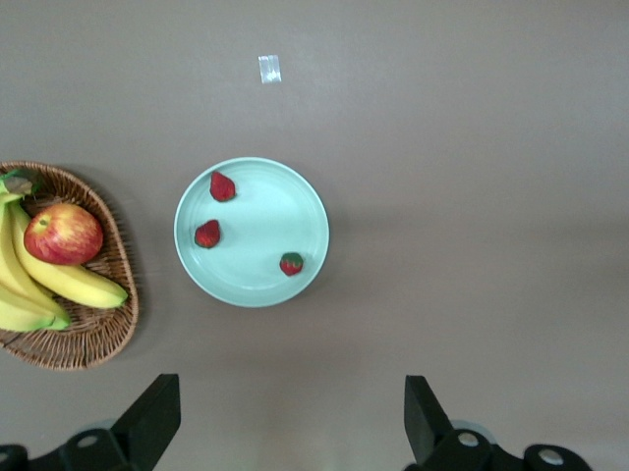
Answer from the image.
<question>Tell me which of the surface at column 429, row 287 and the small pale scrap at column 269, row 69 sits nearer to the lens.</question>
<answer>the small pale scrap at column 269, row 69</answer>
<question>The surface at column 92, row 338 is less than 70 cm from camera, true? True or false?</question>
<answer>true</answer>
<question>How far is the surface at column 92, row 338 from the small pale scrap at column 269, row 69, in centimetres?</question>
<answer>approx. 43.0 cm</answer>
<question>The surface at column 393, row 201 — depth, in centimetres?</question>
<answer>approx. 51.4 cm</answer>
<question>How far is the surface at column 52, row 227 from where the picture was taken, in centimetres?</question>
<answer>approx. 42.4 cm</answer>
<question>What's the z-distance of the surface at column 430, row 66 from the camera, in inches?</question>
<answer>approx. 18.6 in</answer>
